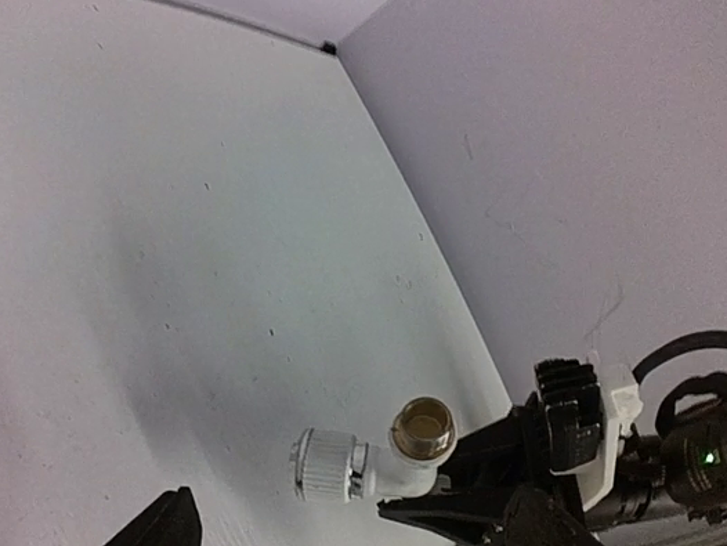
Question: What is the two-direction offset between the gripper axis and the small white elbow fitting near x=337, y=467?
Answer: left 1.0 centimeters / down 8.4 centimeters

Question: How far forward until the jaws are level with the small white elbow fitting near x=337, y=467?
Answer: 8.8 centimeters

